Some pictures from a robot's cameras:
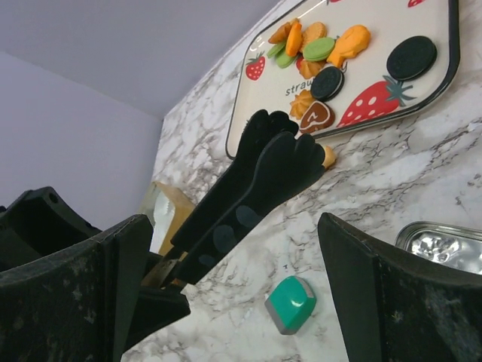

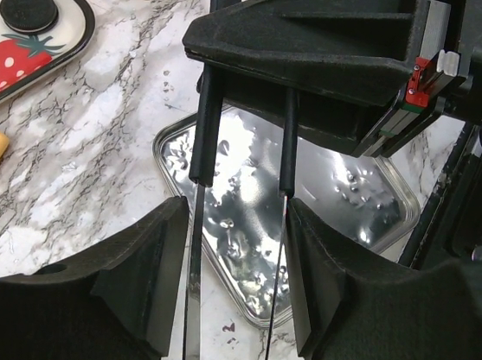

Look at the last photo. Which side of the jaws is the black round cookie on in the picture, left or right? left
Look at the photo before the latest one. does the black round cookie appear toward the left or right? right
